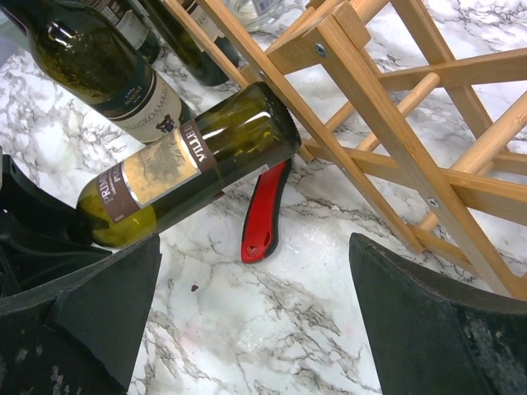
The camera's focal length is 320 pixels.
Can u tell how long the brown PRIMITIVO label is
[centimetres]
Answer:
9.9 cm
Of the wine bottle at pixel x=200, y=65 and the light wooden wine rack, which sits deeper in the scene?
Answer:
the wine bottle
Roughly how far is the light wooden wine rack at pixel x=328, y=36 from the brown PRIMITIVO label at pixel x=167, y=164 in the actual scene? [centimetres]
Answer:
17.0 cm
